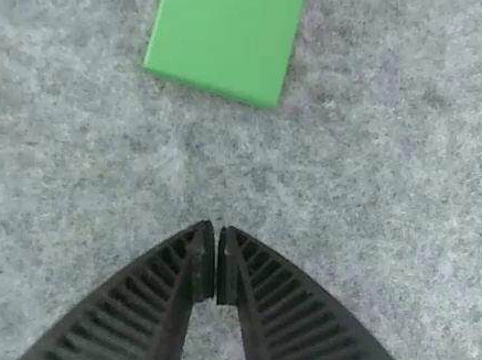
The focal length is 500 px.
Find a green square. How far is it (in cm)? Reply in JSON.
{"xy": [225, 19], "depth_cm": 12.3}
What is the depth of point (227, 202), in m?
0.133
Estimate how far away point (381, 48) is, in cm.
14.5
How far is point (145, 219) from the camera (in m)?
0.127
